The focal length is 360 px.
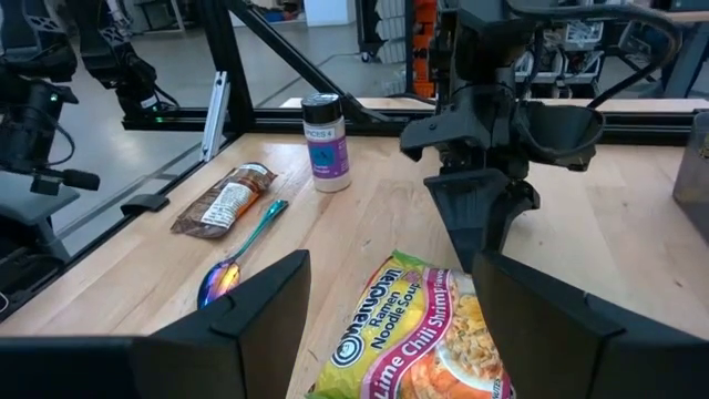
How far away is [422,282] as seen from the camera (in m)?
0.268

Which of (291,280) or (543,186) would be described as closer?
(291,280)

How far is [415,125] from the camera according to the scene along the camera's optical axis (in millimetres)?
277

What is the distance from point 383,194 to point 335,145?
0.082 metres

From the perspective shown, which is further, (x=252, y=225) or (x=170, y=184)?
(x=170, y=184)

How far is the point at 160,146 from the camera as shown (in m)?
2.767

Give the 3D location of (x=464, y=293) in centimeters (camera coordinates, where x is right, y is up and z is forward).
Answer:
(7.7, -6.5, 25.4)

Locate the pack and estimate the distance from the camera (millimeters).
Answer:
[427, 333], 224 millimeters

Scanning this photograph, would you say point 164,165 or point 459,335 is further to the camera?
point 164,165

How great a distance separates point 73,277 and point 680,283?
546 millimetres

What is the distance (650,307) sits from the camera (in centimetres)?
26.6

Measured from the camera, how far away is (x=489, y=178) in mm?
283

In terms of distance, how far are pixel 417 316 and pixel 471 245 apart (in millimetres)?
85

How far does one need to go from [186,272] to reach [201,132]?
395 millimetres

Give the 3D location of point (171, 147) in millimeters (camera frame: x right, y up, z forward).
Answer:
(-1417, 409, 2730)

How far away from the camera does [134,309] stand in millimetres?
314

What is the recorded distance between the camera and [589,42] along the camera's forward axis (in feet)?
5.749

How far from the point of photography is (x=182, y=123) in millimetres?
682
